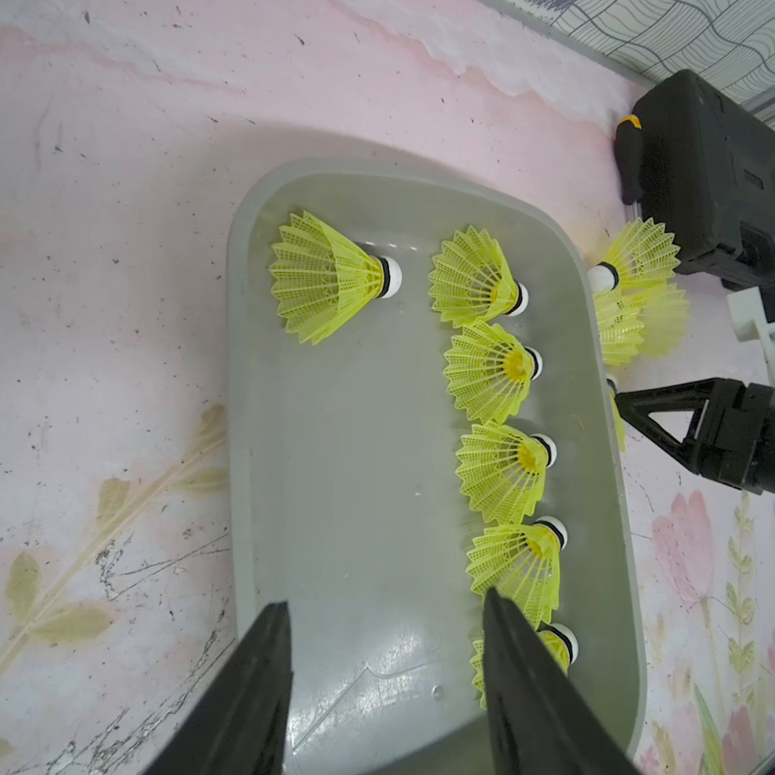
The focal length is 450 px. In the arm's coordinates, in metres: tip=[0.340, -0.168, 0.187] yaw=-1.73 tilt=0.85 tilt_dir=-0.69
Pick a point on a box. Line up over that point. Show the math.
Box: at (367, 470)
Where the gripper would land: (262, 561)
Error right in the image ≈ 0.078 m
Error up in the image ≈ 0.038 m
Image right, in the arm's axes = (cos(yaw), sin(yaw)) = (cos(-1.73), sin(-1.73)) = (-0.159, -0.987)
Image up, in the arm's axes = (-sin(yaw), cos(yaw)) = (0.987, -0.159)
Move = error right × image right + error up × image up = 0.078 × (-0.159, -0.987) + 0.038 × (0.987, -0.159) = (0.025, -0.083) m
Goal = tip + move = (0.340, -0.168) + (0.025, -0.083) = (0.365, -0.251) m
Distance to move = √(0.025² + (-0.083)²) = 0.087 m
Lined up before the move (within 0.02 m)? 0.087 ≥ 0.02, so no
